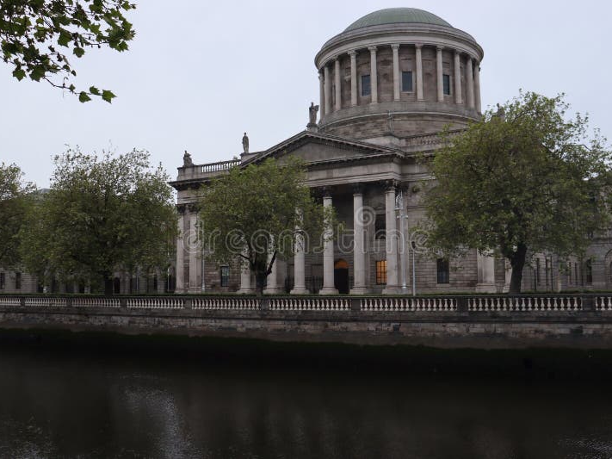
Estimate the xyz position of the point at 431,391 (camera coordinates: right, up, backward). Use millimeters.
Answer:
(4195, -5401, -20463)

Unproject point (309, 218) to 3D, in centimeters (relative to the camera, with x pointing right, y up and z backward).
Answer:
(21, 67, -3691)

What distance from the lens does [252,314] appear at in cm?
2812

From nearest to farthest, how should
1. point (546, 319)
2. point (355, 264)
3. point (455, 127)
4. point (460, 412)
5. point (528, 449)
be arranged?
point (528, 449)
point (460, 412)
point (546, 319)
point (355, 264)
point (455, 127)

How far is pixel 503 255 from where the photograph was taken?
2960 cm

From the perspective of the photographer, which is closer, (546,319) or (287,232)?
(546,319)

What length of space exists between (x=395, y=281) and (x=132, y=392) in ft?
82.1

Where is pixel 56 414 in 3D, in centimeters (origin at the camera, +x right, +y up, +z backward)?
(-746, -553, -1843)

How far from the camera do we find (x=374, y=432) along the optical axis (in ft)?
52.5

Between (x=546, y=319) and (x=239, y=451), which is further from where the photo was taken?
(x=546, y=319)

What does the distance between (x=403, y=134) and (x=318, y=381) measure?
3385 centimetres

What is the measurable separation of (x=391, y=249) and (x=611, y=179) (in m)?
17.5

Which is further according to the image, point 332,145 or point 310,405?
point 332,145

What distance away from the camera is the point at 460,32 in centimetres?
5696

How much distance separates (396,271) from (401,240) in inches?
93.2

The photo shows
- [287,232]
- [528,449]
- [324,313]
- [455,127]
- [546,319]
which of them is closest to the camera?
[528,449]

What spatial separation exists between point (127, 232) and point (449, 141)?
19.0 meters

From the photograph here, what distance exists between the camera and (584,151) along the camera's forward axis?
94.2 feet

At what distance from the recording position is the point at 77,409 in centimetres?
1911

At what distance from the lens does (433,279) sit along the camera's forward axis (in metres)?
44.9

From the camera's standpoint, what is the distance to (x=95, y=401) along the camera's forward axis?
66.4 feet

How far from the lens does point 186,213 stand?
179 feet

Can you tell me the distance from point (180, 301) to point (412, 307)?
38.5ft
